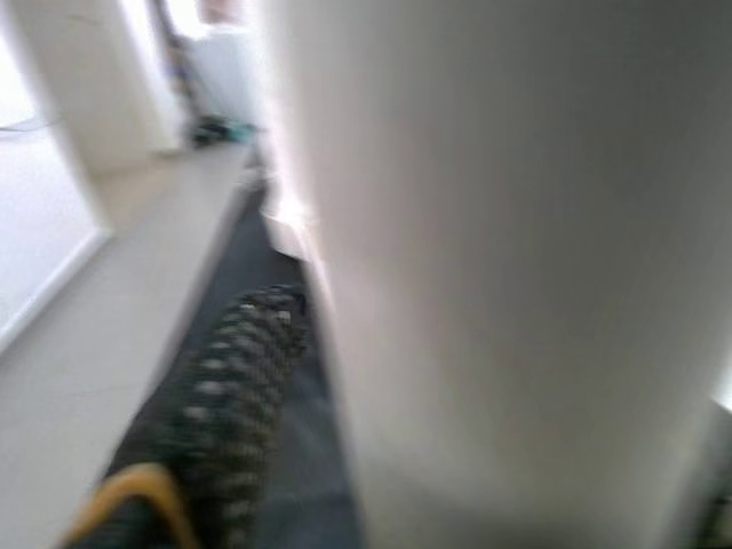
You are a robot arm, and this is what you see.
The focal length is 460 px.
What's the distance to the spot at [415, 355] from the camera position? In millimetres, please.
58 millimetres
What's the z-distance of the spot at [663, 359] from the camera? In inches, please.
1.7 inches
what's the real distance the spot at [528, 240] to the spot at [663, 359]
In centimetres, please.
1.6 centimetres
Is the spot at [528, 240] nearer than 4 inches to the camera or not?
yes
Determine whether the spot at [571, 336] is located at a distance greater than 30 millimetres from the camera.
yes
